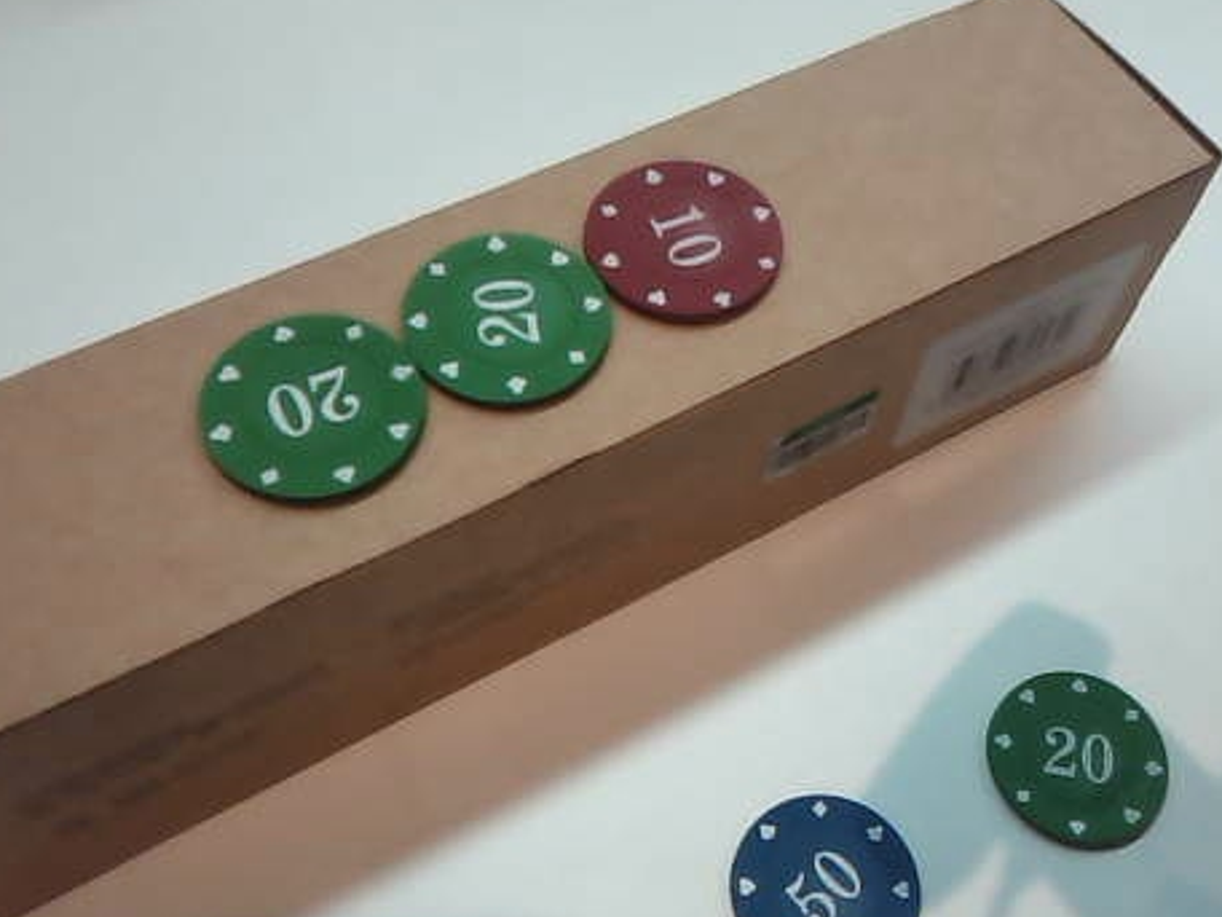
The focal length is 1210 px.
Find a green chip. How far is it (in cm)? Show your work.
Location: (314, 400)
Opposite edges: (199, 407), (424, 407)
Size in pixels = 424 - 199 = 225 px
Physical size ≈ 3.9 cm
Distance from the camera = focal length · physical size / size in pixels = 1210 · 3.9 / 225 = 21.0 cm
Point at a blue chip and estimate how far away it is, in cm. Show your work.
Location: (821, 878)
Opposite edges: (730, 891), (917, 891)
Size in pixels = 917 - 730 = 187 px
Physical size ≈ 3.9 cm
Distance from the camera = focal length · physical size / size in pixels = 1210 · 3.9 / 187 = 25.2 cm
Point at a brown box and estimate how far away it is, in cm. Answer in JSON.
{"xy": [71, 644], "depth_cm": 19.5}
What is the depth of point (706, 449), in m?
0.24
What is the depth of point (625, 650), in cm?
27.2
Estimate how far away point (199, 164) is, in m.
0.33
